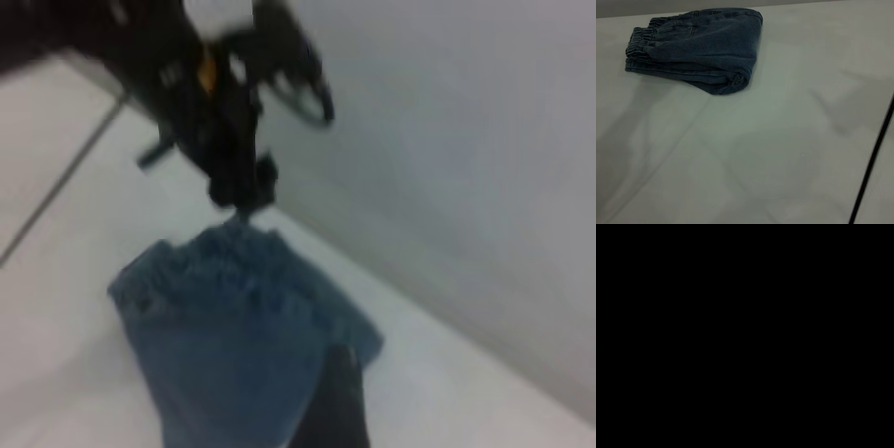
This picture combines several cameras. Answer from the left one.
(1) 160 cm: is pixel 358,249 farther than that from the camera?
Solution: no
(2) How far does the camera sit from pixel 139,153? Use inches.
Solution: 29.7 in
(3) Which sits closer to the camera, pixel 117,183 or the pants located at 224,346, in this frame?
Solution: the pants located at 224,346
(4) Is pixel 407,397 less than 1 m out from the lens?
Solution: yes
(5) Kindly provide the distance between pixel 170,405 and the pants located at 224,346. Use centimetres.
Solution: 7.7 cm
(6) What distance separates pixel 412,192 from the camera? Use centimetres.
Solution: 68.7 cm
